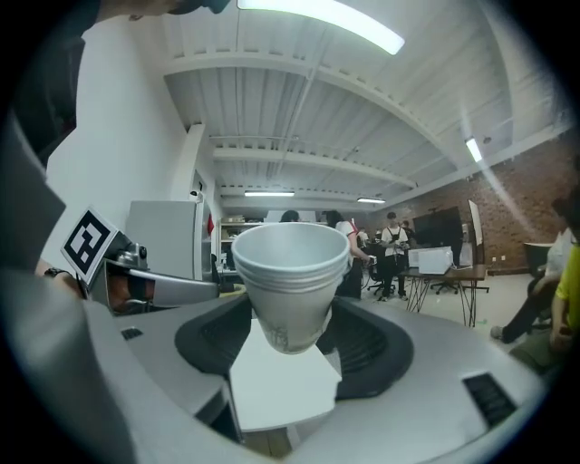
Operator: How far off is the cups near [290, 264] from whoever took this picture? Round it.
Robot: That's 11 centimetres.
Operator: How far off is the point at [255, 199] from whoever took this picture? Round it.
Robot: That's 402 centimetres.
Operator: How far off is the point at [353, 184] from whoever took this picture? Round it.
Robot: That's 374 centimetres.
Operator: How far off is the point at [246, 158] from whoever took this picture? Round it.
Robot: That's 218 centimetres.
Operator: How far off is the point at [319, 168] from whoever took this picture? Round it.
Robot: That's 294 centimetres.
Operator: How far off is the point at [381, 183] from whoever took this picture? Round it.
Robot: That's 360 centimetres.
